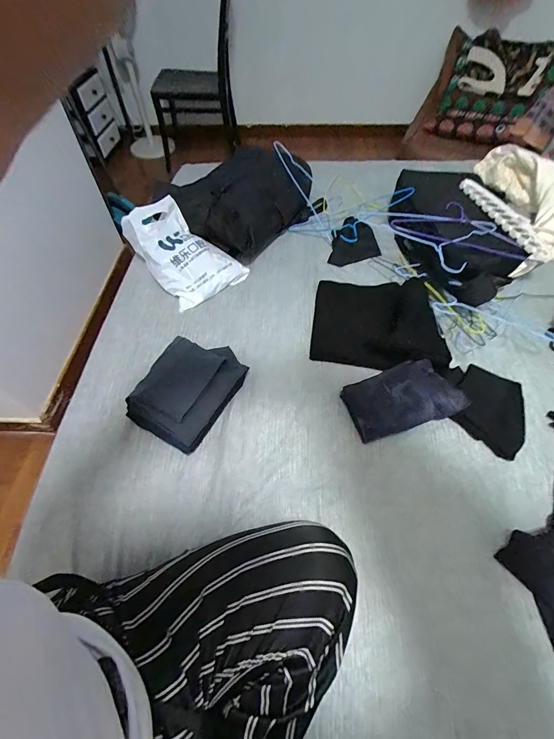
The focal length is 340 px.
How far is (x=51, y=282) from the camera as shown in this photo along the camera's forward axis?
1262 millimetres

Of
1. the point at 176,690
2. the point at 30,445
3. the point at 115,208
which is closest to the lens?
the point at 176,690

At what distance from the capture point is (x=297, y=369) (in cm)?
79.2

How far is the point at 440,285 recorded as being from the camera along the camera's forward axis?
0.947 meters

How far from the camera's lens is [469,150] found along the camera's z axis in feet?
6.162

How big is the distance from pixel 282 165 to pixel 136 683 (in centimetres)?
120.4

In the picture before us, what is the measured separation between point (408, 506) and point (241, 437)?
13.41 inches

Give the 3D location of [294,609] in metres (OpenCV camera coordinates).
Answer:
(0.021, 0.288, 0.404)

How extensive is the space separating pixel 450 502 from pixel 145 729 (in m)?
0.550

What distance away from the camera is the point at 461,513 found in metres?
0.607

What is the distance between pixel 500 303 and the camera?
0.879m

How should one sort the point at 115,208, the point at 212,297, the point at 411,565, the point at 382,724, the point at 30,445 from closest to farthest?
1. the point at 382,724
2. the point at 411,565
3. the point at 212,297
4. the point at 30,445
5. the point at 115,208

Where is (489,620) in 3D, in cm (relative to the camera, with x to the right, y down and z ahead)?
(33.1, 39.0, 52.2)

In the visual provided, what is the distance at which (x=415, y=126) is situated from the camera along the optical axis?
6.811ft

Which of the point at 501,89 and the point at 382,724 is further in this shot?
the point at 501,89

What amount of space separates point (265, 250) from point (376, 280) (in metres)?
0.356

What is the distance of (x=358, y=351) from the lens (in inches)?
31.48

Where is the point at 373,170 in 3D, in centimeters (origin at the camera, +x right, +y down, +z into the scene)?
(36.3, -74.8, 126.5)

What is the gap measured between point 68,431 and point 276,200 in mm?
867

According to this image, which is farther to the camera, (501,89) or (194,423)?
(501,89)

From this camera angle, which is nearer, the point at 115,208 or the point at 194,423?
the point at 194,423

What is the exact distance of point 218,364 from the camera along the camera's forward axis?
0.700 m

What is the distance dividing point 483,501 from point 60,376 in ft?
4.275
